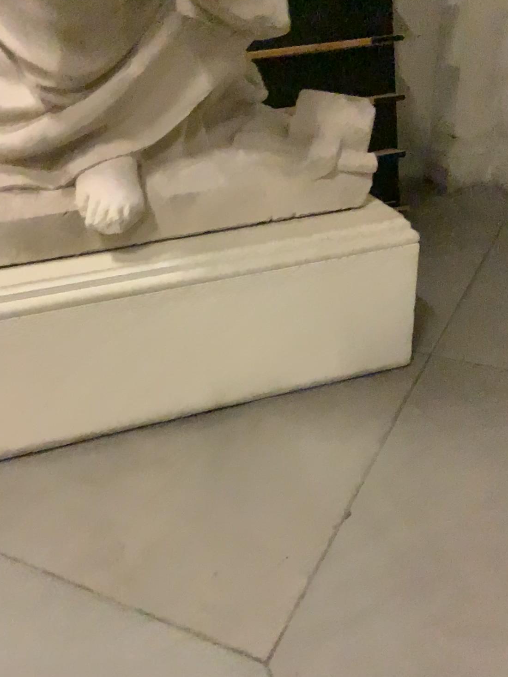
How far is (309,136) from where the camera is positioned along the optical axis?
2.10 m

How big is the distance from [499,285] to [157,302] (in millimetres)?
1476

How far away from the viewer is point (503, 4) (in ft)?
11.0

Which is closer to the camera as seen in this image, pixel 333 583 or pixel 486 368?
pixel 333 583

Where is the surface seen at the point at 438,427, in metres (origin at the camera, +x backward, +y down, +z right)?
(-2.08, 0.25, 0.51)

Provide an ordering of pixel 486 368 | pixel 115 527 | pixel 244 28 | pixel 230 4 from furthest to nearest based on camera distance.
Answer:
pixel 486 368, pixel 115 527, pixel 244 28, pixel 230 4

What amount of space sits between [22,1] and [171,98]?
433 millimetres

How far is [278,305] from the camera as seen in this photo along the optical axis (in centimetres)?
211

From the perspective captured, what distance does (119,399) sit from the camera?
2.07 m

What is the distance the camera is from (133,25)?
63.9 inches

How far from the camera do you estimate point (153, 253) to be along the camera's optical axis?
198 cm

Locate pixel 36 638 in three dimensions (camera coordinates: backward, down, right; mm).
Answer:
(-1518, 614, -447)

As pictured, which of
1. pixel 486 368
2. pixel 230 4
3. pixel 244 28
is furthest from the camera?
pixel 486 368

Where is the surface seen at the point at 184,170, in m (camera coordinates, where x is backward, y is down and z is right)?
(-2.01, -0.46, -0.19)

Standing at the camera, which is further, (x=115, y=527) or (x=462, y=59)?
(x=462, y=59)

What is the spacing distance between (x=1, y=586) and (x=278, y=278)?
104 centimetres

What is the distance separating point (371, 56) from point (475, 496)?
2243 millimetres

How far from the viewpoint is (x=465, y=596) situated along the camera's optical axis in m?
1.57

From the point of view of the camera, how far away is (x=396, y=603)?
5.12 feet

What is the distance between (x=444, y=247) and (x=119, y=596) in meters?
2.16

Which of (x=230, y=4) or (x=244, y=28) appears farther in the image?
(x=244, y=28)

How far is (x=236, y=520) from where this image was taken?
1.80 metres

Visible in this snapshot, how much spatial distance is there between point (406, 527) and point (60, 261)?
1.11 meters
